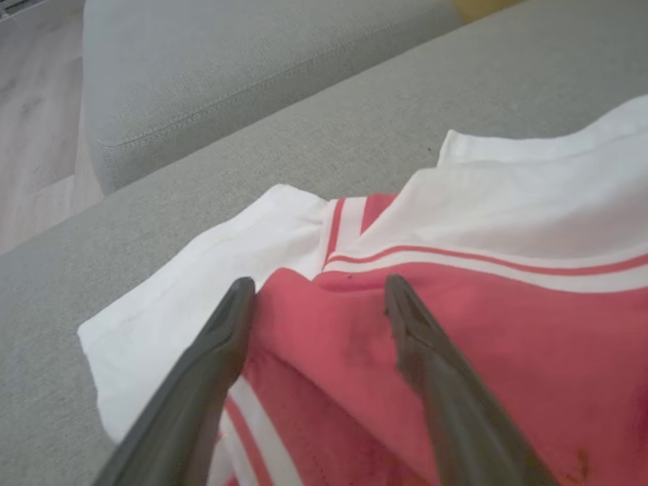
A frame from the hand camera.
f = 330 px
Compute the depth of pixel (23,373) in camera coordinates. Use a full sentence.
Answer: The distance between the lens and pixel (23,373) is 15.4 cm.
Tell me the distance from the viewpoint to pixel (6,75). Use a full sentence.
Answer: Looking through the camera, pixel (6,75) is about 188.2 cm away.
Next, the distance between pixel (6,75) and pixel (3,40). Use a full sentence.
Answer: The distance of pixel (6,75) from pixel (3,40) is about 112.5 cm.
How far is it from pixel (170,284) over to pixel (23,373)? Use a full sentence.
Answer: As the crow flies, pixel (170,284) to pixel (23,373) is 8.7 cm.
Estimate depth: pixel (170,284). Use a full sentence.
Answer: The depth of pixel (170,284) is 16.4 cm.
